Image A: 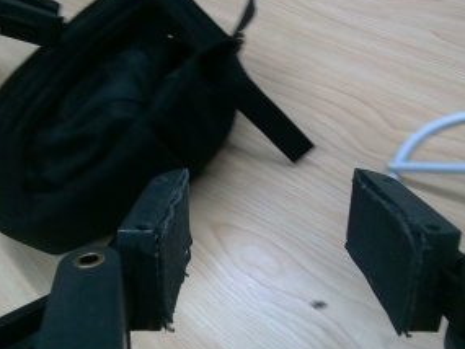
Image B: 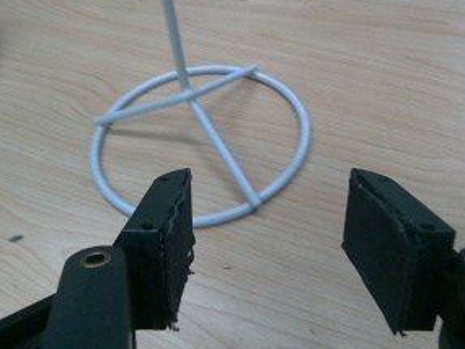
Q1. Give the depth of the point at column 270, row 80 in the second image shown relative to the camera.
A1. ~24.5 cm

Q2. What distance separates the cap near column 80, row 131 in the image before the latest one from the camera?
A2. ~21.8 cm

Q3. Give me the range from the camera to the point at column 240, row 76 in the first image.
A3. ~19.5 cm

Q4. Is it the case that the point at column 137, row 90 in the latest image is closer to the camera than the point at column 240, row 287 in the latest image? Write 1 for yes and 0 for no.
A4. 0

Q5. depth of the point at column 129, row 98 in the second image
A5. ~24.9 cm

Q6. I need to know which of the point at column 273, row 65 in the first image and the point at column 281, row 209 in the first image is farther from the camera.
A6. the point at column 273, row 65 in the first image

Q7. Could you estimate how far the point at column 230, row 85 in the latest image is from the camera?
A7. ~25.3 cm

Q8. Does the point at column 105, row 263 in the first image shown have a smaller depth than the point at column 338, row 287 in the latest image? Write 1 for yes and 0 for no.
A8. 1

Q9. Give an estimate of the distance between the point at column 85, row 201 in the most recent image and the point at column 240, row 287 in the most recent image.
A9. ~10.2 cm

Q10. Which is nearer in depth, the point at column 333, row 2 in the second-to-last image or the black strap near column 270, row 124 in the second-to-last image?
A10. the black strap near column 270, row 124 in the second-to-last image

